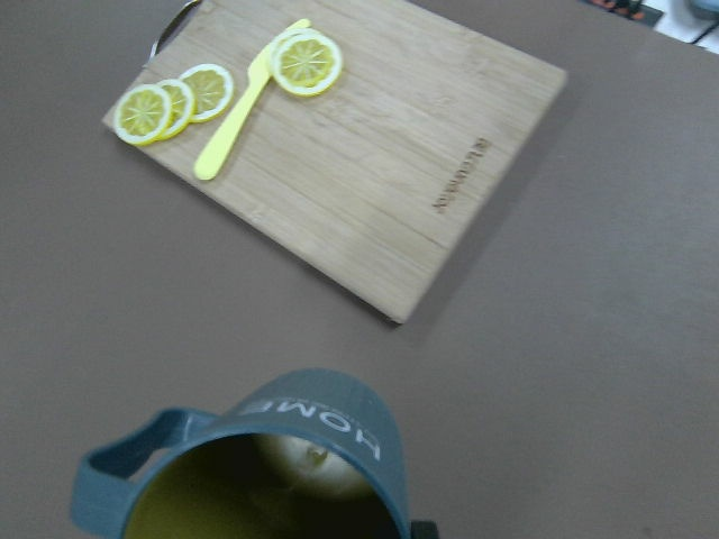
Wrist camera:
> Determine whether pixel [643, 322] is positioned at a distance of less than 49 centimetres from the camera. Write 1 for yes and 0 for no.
1
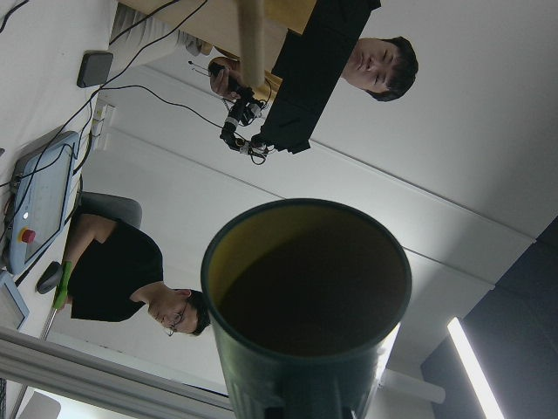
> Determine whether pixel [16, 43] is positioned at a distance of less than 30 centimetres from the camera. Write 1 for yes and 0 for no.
0
